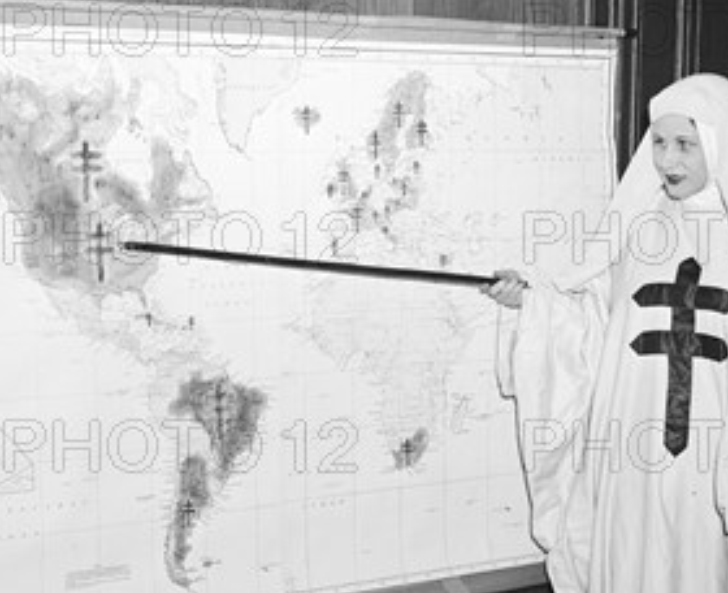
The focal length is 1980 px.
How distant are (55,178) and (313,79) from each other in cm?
53

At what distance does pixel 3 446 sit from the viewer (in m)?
3.10

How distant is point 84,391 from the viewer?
3.18m

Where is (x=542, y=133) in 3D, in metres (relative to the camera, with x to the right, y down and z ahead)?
(0.33, -0.30, 3.75)

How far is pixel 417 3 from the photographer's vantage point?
391cm

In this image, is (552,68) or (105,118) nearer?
(105,118)

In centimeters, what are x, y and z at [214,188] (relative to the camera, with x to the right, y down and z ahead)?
(-25, -18, 331)

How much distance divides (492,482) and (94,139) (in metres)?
1.06

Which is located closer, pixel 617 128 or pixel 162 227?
pixel 162 227

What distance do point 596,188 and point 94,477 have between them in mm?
1202

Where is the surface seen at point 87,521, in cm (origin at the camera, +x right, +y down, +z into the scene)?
(-45, 37, 320)

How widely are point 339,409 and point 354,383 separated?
55 mm

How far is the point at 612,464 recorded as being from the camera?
3.65 m

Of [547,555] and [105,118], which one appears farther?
[547,555]

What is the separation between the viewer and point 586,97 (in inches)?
150

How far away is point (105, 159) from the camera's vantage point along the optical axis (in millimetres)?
3177

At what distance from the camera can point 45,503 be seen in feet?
10.3

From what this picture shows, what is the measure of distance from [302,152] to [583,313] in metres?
0.64

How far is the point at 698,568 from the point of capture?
361cm

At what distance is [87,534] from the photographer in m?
3.20

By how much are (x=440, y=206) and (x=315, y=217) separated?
277 mm
